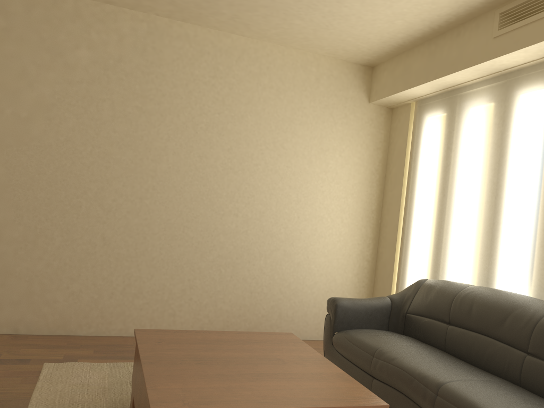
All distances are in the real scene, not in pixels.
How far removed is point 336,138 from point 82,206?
8.63 ft

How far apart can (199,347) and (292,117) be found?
2.87m

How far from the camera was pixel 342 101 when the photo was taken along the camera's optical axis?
506cm

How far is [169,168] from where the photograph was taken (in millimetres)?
4470

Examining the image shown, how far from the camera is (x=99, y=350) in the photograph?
3887mm

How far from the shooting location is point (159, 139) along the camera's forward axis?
4.44 meters

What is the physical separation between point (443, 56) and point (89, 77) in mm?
3119

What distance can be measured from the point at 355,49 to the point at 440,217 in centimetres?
185

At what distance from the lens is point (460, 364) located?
2.98m

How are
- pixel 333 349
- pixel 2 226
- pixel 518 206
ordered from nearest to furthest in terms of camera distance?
pixel 518 206
pixel 333 349
pixel 2 226

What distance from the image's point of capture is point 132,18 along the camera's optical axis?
434 centimetres

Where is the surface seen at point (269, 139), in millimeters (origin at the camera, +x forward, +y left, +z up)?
(4795, 24, 657)

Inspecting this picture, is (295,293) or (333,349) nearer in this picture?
(333,349)

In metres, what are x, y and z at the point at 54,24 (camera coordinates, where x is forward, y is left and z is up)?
(4.13, 1.90, 1.57)

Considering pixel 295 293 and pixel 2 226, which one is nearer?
pixel 2 226

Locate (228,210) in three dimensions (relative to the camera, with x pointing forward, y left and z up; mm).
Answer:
(4668, 429, -61)

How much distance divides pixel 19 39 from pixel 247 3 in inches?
77.8

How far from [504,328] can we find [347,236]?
2281 millimetres

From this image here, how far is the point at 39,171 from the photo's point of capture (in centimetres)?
410

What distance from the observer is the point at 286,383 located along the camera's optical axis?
223 centimetres

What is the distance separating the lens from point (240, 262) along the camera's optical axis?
15.5 ft

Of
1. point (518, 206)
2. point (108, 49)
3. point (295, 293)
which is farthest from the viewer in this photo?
point (295, 293)
